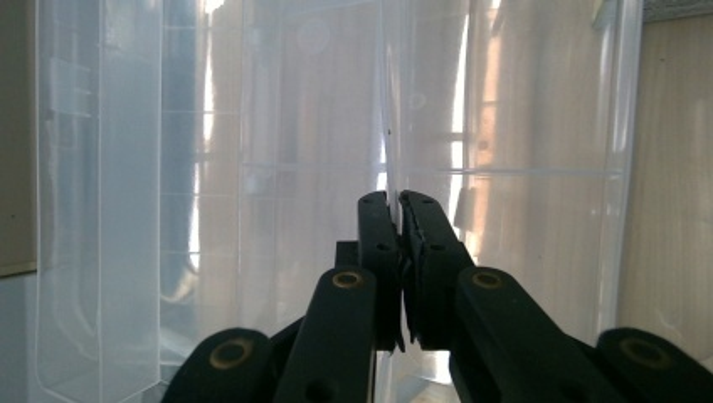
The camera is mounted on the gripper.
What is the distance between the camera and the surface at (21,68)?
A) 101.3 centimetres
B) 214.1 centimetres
A
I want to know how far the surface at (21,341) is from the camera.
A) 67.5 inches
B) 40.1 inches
B
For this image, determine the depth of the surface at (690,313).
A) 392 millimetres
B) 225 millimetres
B
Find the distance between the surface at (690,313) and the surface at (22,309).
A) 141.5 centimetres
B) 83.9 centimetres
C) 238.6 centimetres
A
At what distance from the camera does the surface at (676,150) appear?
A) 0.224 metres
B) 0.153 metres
A
